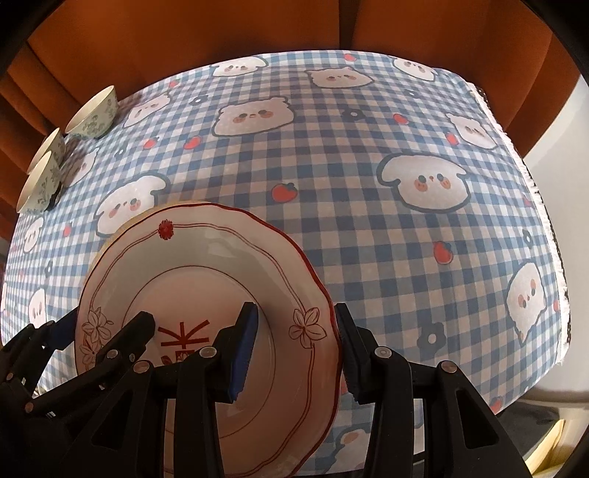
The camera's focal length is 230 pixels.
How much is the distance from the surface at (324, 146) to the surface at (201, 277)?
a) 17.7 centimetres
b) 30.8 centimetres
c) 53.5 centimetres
a)
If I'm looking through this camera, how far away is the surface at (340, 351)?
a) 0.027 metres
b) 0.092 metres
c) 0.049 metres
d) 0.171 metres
b)
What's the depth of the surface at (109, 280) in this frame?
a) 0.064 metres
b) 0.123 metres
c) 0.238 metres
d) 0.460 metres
b)
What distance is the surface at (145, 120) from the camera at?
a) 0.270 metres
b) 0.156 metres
a)
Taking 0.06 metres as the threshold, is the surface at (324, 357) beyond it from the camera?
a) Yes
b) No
a)
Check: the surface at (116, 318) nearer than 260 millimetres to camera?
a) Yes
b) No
a)
